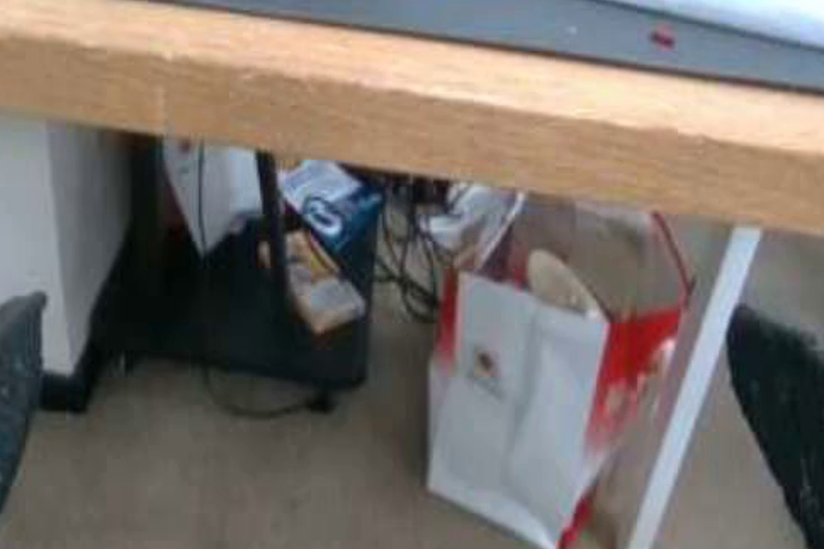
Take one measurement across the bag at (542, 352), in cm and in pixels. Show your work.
True span ≈ 29.9 cm
Opposite edges: (442, 301), (650, 408)
Span in pixels = √((650 − 442)² + (408 − 301)²) = 234 px
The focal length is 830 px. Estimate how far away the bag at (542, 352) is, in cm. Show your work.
Distance from the camera = focal length × true span / span in pixels = 830 × 29.9 / 234 = 106.1 cm
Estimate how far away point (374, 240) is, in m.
1.430
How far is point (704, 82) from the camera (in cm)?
26.8
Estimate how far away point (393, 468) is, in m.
1.269
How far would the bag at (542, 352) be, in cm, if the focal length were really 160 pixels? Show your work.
Distance from the camera = focal length × true span / span in pixels = 160 × 29.9 / 234 = 20.4 cm
